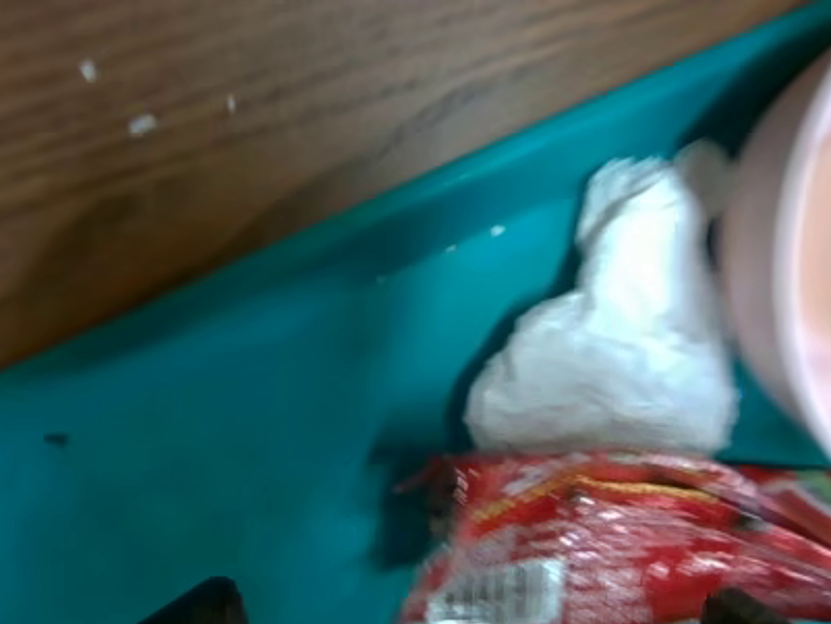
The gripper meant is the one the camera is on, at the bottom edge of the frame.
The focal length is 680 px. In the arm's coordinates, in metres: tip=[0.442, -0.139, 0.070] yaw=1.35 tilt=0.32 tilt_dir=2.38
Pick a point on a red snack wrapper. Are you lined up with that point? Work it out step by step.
Red snack wrapper: at (602, 537)
Going straight down, the gripper lands at: (426, 466)
Gap right in the picture: about 0.035 m
Gap up in the picture: about -0.010 m
Picture right, in the arm's axes = (cos(yaw), sin(yaw)) = (cos(1.35), sin(1.35)) = (0.219, 0.976)
Picture up, in the arm's axes = (-sin(yaw), cos(yaw)) = (-0.976, 0.219)
Move = gap right * picture right + gap up * picture up = 0.035 * (0.219, 0.976) + (-0.010) * (-0.976, 0.219) = (0.017, 0.032) m
Goal = tip + move = (0.442, -0.139) + (0.017, 0.032) = (0.459, -0.107) m
Distance to move = sqrt(0.017^2 + 0.032^2) = 0.036 m
Lined up (within 0.02 m)? 0.036 >= 0.02, so no
